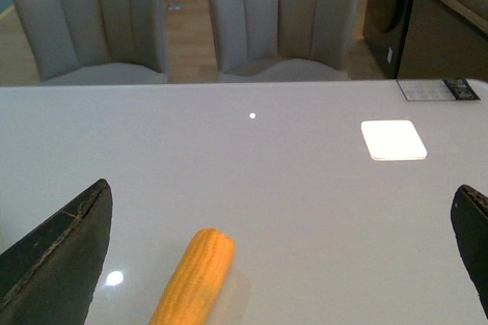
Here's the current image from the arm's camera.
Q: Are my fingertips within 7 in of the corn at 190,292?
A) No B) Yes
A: A) No
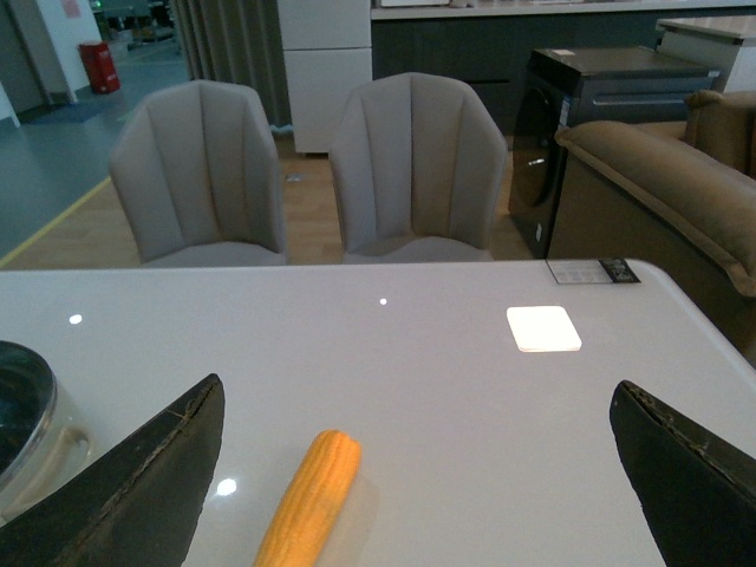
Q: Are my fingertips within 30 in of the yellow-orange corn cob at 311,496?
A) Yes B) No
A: A) Yes
